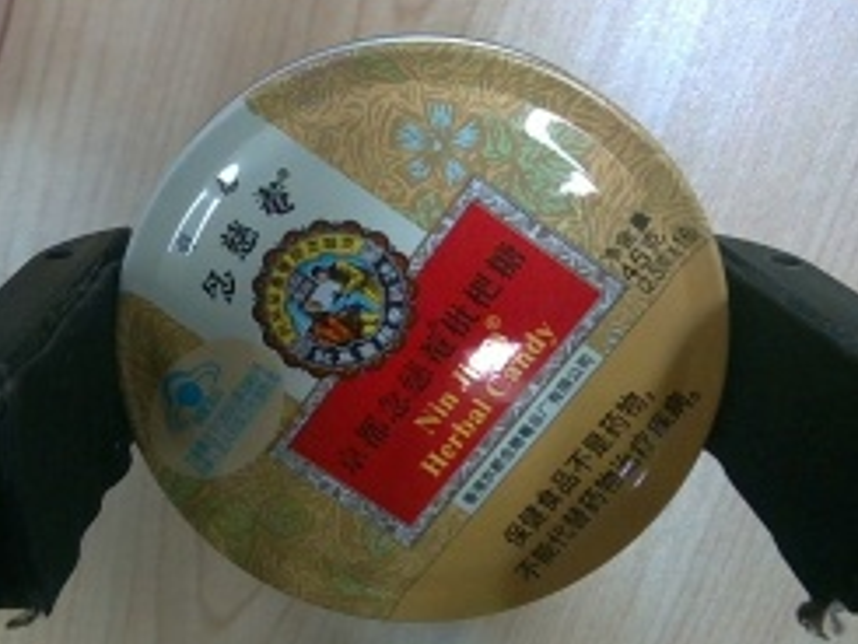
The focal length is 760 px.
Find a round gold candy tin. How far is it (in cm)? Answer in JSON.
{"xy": [425, 302], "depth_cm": 8.2}
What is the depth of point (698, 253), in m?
0.082
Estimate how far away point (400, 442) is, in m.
0.086
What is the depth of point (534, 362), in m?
0.084
